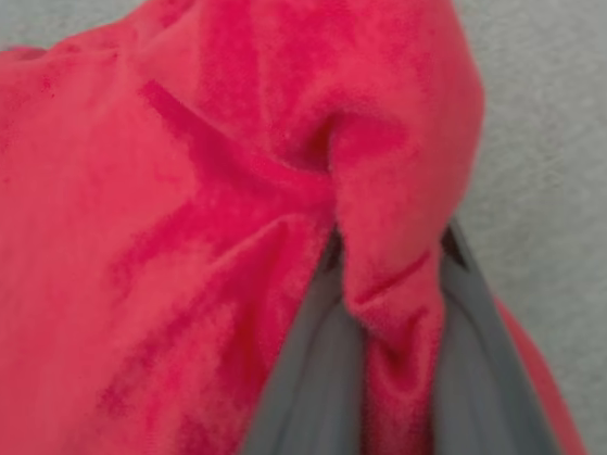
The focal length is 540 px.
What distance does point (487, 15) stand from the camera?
168mm

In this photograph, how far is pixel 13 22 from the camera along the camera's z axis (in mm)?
189

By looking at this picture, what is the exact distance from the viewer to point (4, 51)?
187 millimetres

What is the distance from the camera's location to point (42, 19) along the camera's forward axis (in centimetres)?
18.8

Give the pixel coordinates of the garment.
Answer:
(20, 261)
